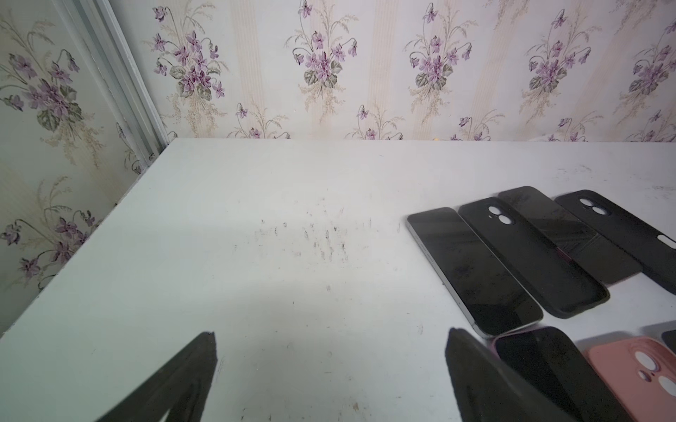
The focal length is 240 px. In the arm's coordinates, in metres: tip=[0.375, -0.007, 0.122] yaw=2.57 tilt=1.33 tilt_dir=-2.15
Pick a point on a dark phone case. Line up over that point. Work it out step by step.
Dark phone case: at (562, 286)
Going straight down, the gripper lands at: (333, 414)
Error right in the picture ≈ 0.238 m
Error up in the picture ≈ 0.096 m
Picture right, in the arm's axes = (cos(yaw), sin(yaw)) = (cos(2.57), sin(2.57)) = (-0.841, 0.541)
Picture up, in the arm's axes = (-sin(yaw), cos(yaw)) = (-0.541, -0.841)
Move = error right × picture right + error up × picture up = 0.238 × (-0.841, 0.541) + 0.096 × (-0.541, -0.841) = (-0.252, 0.048) m
Goal = tip + move = (0.375, -0.007) + (-0.252, 0.048) = (0.123, 0.041) m
Distance to move = √((-0.252)² + 0.048²) = 0.257 m
Lined up before moving (within 0.02 m)? 0.257 ≥ 0.02, so no
